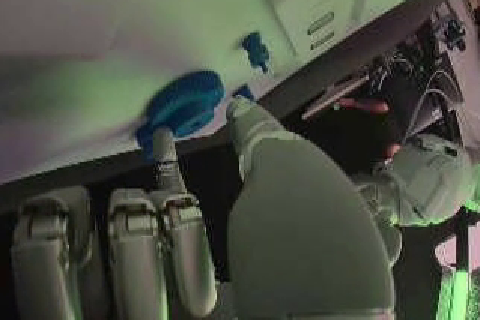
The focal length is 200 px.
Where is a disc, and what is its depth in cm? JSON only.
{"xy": [182, 102], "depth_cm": 13.1}
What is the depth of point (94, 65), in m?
0.073
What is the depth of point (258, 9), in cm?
9.8
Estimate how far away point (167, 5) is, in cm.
6.7
